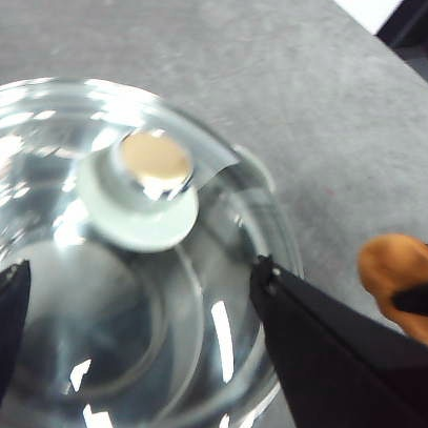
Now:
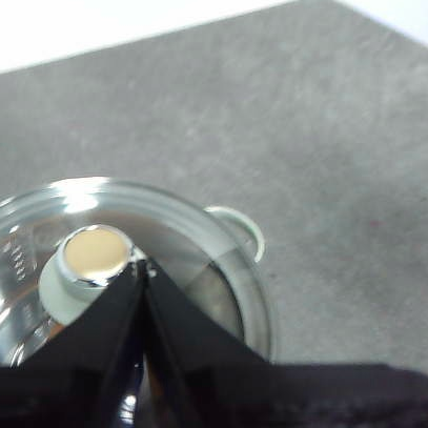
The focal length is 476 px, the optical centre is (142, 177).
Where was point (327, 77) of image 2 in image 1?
[295, 46]
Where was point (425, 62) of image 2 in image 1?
[376, 54]
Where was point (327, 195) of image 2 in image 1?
[291, 157]
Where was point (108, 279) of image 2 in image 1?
[170, 187]
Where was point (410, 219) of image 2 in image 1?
[358, 193]
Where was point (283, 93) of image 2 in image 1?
[256, 50]
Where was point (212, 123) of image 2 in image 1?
[189, 64]
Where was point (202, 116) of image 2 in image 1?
[179, 54]
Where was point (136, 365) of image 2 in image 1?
on the gripper
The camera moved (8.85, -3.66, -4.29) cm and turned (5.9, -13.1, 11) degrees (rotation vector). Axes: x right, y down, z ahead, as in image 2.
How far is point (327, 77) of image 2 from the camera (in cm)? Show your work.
In image 1: (295, 46)
Lens distortion: small
Without the rotation = (295, 46) rotated by (-5.9, 13.1, -11) degrees = (393, 48)
Parallax in x = 393 − 327 = 66 px
Pixels from centre = 393 − 142 = 251 px
Depth = (focal length × move right − pixels from centre × move ahead) / parallax = (476 × 8.85 − 251 × (-4.29)) / 66 = (4212.6 − (-1076.79)) / 66 = 5289.39 / 66 = 80.1 cm
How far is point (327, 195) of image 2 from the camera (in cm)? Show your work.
In image 1: (291, 157)
Lens distortion: small
Without the rotation = (291, 157) rotated by (-5.9, 13.1, -11) degrees = (418, 164)
Parallax in x = 418 − 327 = 91 px
Pixels from centre = 418 − 142 = 276 px
Depth = (focal length × move right − pixels from centre × move ahead) / parallax = (476 × 8.85 − 276 × (-4.29)) / 91 = (4212.6 − (-1184.04)) / 91 = 5396.64 / 91 = 59.3 cm
